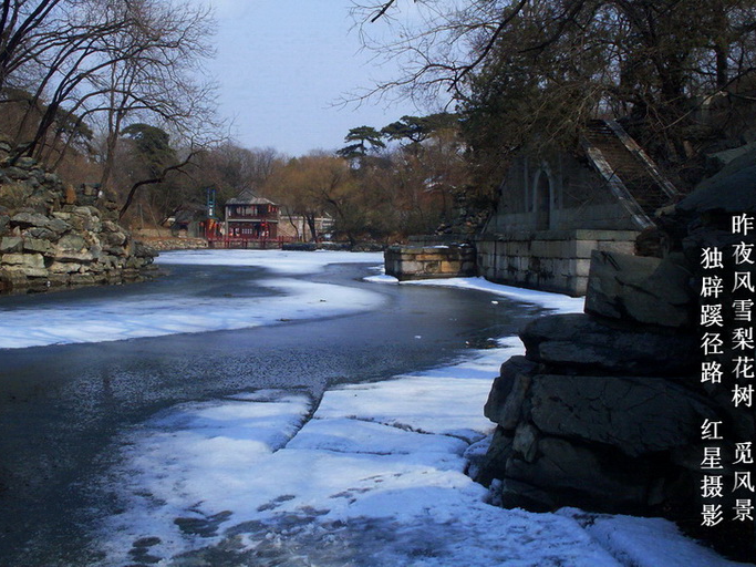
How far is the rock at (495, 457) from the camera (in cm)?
379.9
